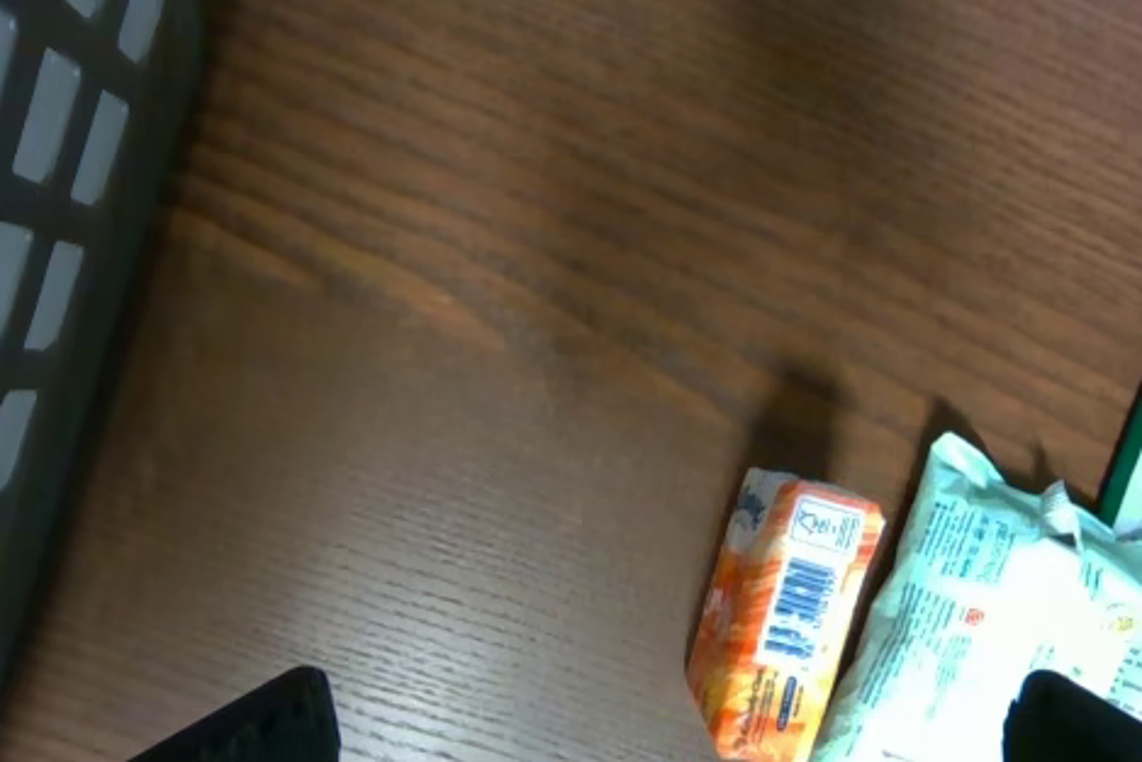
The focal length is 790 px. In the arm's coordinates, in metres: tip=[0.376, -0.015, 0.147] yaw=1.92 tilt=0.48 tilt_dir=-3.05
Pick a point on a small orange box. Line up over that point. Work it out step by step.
Small orange box: at (802, 531)
Spot straight below the gripper: (599, 543)
Offset right in the image ≈ 0.049 m
Offset up in the image ≈ 0.010 m
Image right, in the arm's axes = (cos(yaw), sin(yaw)) = (cos(1.92), sin(1.92)) = (-0.342, 0.940)
Image up, in the arm's axes = (-sin(yaw), cos(yaw)) = (-0.940, -0.342)
Move = offset right * image right + offset up * image up = 0.049 * (-0.342, 0.940) + 0.010 * (-0.940, -0.342) = (-0.026, 0.043) m
New position = tip + move = (0.376, -0.015) + (-0.026, 0.043) = (0.350, 0.028) m
Distance to move = sqrt((-0.026)^2 + 0.043^2) = 0.050 m
Lined up before moving (within 0.02 m)? 0.050 >= 0.02, so no
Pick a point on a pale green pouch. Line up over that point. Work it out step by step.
Pale green pouch: at (1019, 592)
Spot straight below the gripper: (599, 543)
Offset right in the image ≈ 0.122 m
Offset up in the image ≈ -0.012 m
Image right, in the arm's axes = (cos(yaw), sin(yaw)) = (cos(1.92), sin(1.92)) = (-0.342, 0.940)
Image up, in the arm's axes = (-sin(yaw), cos(yaw)) = (-0.940, -0.342)
Move = offset right * image right + offset up * image up = 0.122 * (-0.342, 0.940) + (-0.012) * (-0.940, -0.342) = (-0.030, 0.119) m
New position = tip + move = (0.376, -0.015) + (-0.030, 0.119) = (0.346, 0.104) m
Distance to move = sqrt((-0.030)^2 + 0.119^2) = 0.123 m
Lined up before moving (within 0.02 m)? 0.123 >= 0.02, so no
